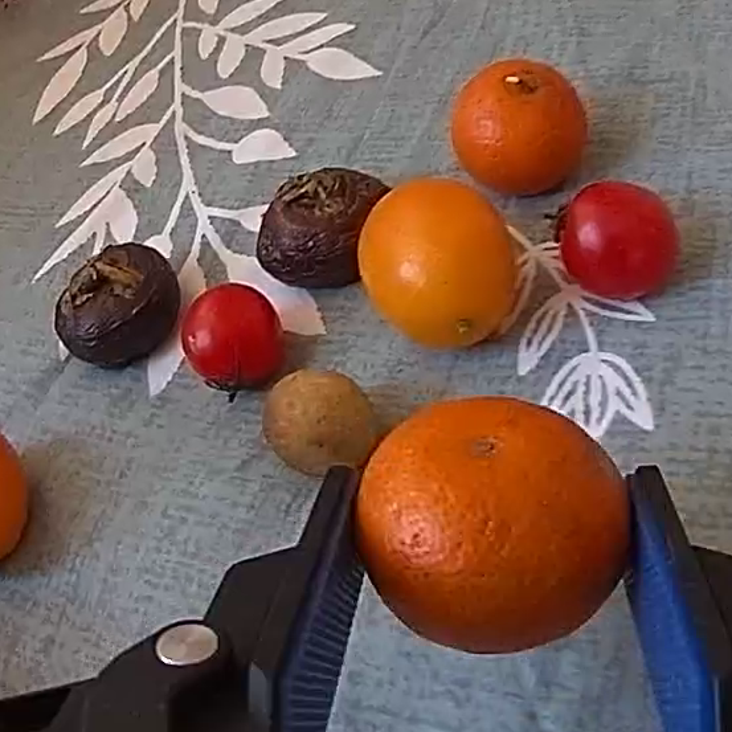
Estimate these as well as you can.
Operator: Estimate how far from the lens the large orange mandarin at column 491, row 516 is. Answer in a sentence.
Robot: The camera sees the large orange mandarin at column 491, row 516 at a depth of 0.103 meters.
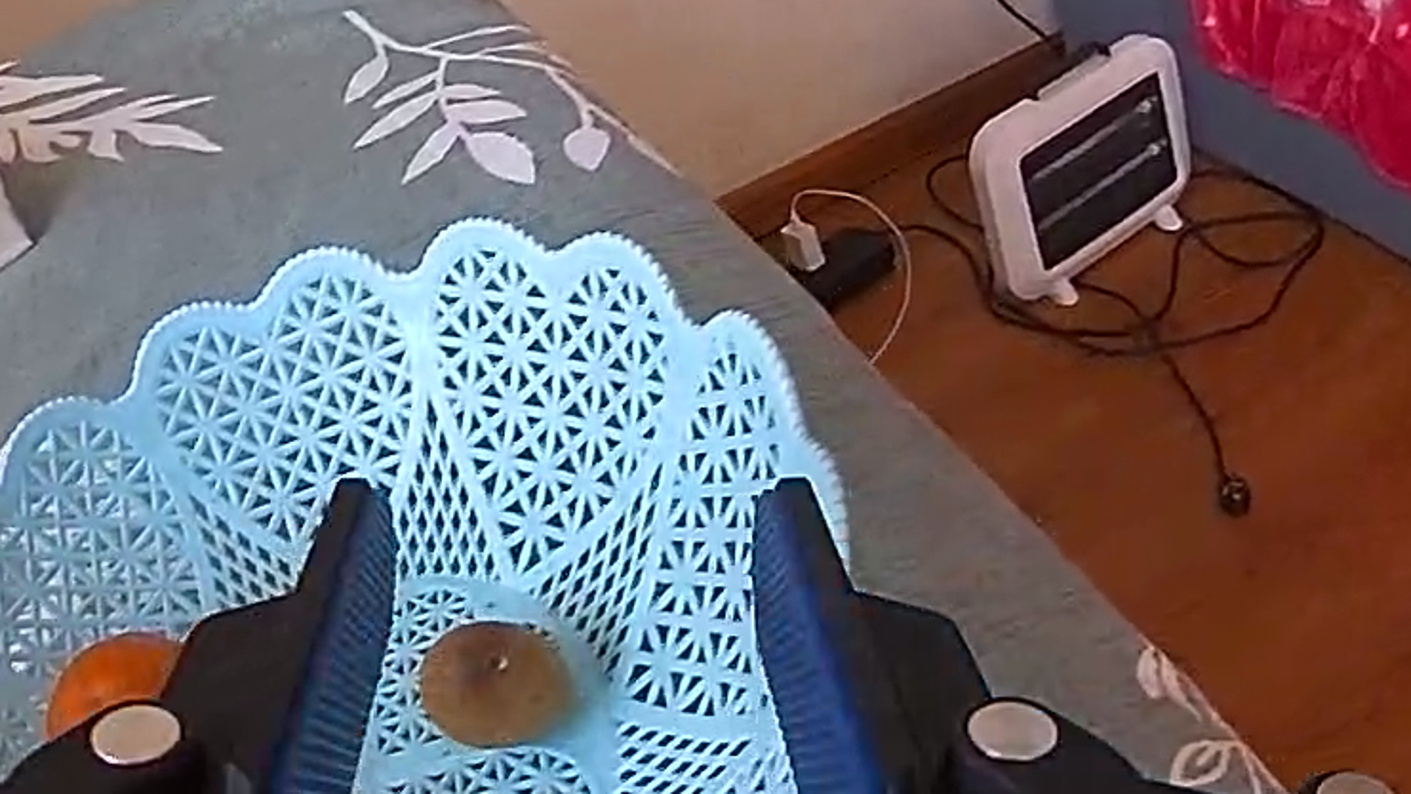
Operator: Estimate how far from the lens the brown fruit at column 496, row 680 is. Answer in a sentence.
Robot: The camera sees the brown fruit at column 496, row 680 at a depth of 0.204 meters.
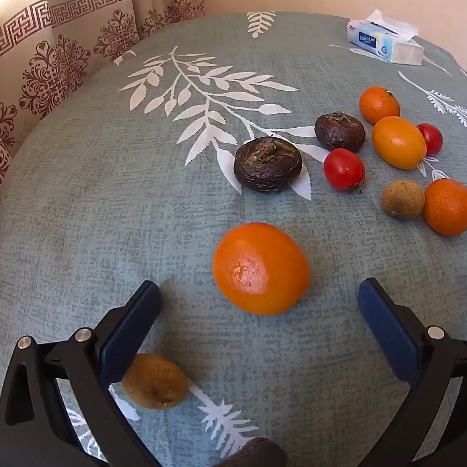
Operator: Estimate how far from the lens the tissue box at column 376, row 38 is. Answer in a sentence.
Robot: The camera sees the tissue box at column 376, row 38 at a depth of 0.302 meters.
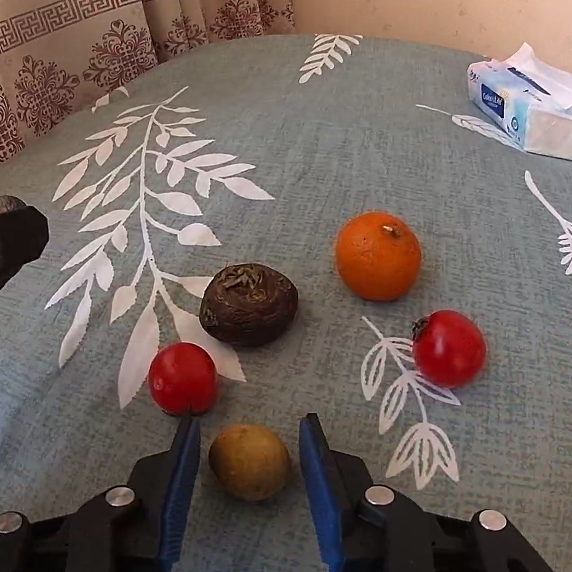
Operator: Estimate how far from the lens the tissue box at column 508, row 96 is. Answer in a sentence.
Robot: The camera sees the tissue box at column 508, row 96 at a depth of 0.215 meters.
